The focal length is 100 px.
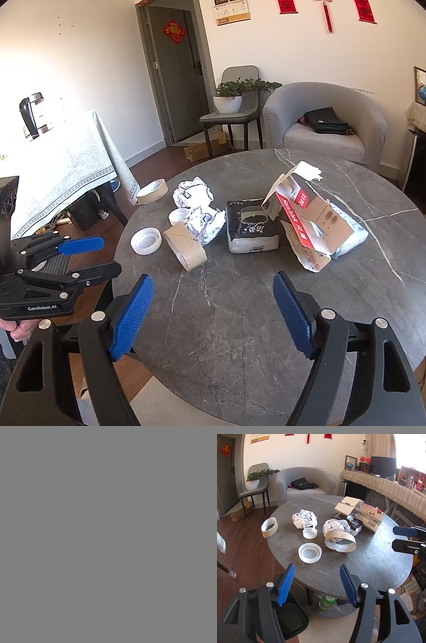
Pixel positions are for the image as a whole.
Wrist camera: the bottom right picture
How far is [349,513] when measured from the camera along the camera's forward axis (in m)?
0.248

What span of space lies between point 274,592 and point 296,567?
0.086 m

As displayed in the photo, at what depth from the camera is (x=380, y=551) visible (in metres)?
0.199

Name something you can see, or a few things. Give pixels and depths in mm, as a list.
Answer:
- round table (374,563): 173 mm

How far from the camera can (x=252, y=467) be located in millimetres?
963

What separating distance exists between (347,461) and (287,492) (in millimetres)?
1230

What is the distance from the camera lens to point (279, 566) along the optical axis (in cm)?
70.3

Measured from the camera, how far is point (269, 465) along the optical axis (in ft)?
3.555

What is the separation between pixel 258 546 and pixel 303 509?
2.579 feet

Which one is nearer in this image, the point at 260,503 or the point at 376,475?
the point at 376,475

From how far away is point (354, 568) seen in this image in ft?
0.527

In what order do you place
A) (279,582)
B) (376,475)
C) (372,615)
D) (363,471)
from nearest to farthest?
(372,615) → (279,582) → (376,475) → (363,471)

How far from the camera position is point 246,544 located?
2.703 ft

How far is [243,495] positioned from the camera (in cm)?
89.0

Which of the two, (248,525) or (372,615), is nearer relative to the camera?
(372,615)

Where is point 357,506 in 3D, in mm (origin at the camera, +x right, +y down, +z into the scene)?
(106, -93, 266)

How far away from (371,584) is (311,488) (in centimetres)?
129.5

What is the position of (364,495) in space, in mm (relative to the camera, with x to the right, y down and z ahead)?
(804, -785, 1584)
